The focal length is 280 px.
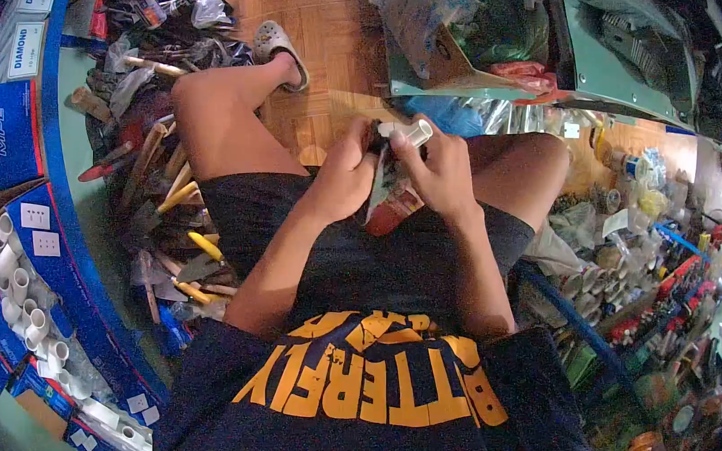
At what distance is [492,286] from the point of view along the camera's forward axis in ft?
1.143

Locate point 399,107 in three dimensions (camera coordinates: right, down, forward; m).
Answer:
(0.122, -0.366, 0.801)

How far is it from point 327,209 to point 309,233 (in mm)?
39

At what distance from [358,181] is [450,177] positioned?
99 mm

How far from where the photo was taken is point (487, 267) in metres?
0.338

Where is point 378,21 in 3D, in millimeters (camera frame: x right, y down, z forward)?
(63, -667, 721)

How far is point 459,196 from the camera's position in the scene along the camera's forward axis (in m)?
0.291

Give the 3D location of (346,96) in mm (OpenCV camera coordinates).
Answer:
(-46, -418, 827)

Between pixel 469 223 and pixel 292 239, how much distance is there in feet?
0.670

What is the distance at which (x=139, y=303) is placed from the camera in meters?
0.625

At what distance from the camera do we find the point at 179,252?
70.7cm

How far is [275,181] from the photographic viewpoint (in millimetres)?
378

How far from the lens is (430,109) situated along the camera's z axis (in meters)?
0.781

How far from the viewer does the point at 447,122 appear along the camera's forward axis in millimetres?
781

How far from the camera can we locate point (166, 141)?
0.602m
